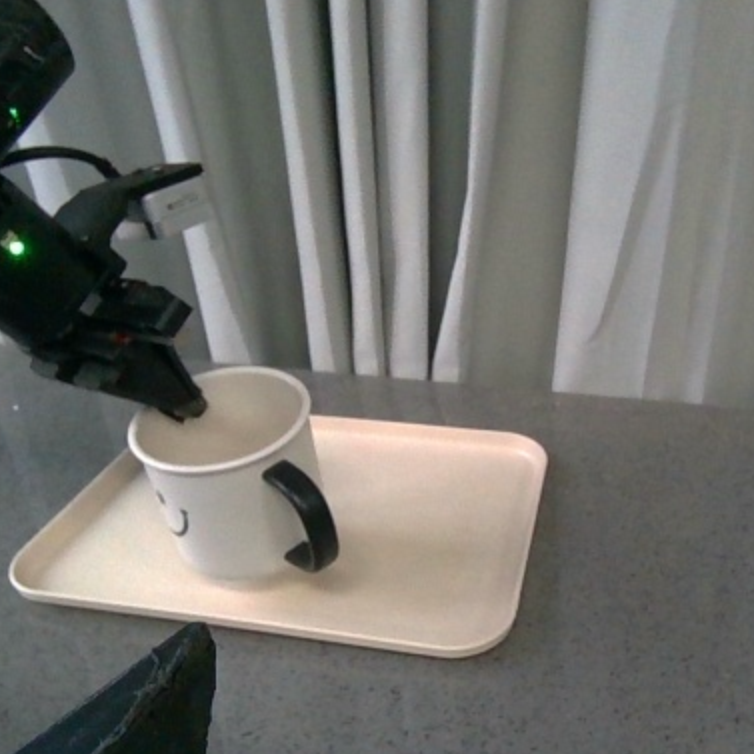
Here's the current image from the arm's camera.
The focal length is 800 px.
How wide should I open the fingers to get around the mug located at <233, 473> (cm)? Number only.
8.7
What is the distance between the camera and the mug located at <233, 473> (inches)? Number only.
16.0
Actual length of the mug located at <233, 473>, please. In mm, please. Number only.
122
